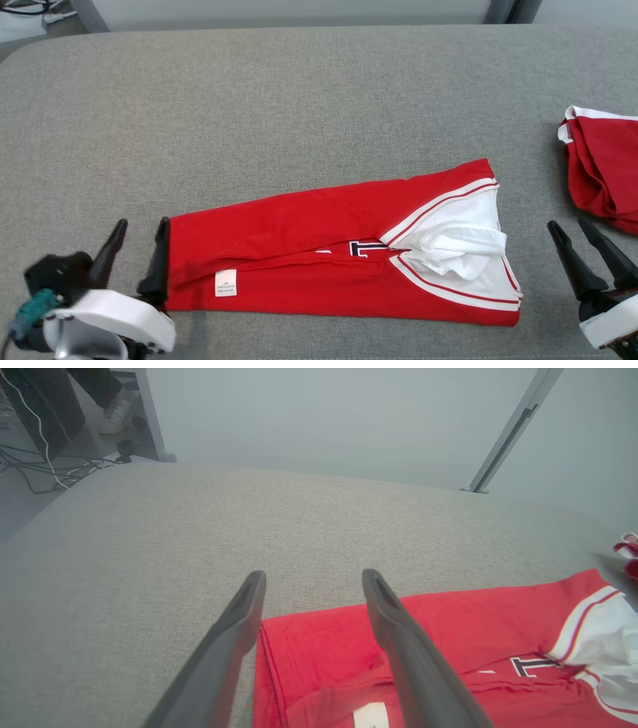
(1) Depth estimate for the care label near (371, 715), please. In centimeters, please. Number only.
Solution: 18.0
(2) Ranking the slanted metal post near (514, 428) and the garment near (447, 628) by distance from the camera, which comes out farther?
Solution: slanted metal post
(3) Can you tell how far the spot at (105, 581) is from the camera, in centimeters? Number only.
Solution: 23.6
